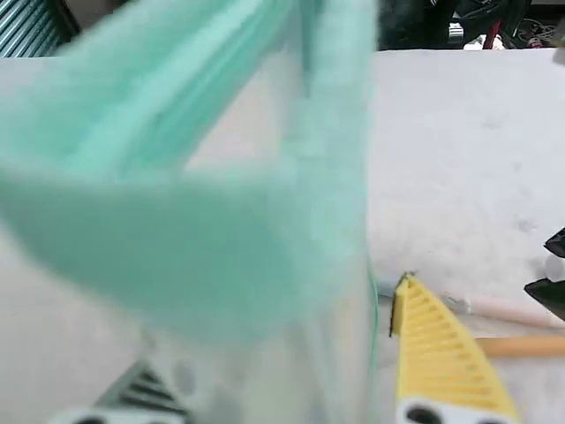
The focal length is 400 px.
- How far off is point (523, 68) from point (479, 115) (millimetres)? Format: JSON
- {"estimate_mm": 118}
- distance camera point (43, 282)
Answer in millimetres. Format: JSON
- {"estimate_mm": 266}
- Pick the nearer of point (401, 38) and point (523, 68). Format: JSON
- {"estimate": "point (523, 68)"}
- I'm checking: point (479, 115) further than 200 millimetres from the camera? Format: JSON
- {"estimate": true}
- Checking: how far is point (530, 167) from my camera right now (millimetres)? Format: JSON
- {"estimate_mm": 345}
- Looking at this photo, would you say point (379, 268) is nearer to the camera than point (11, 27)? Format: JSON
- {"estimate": true}
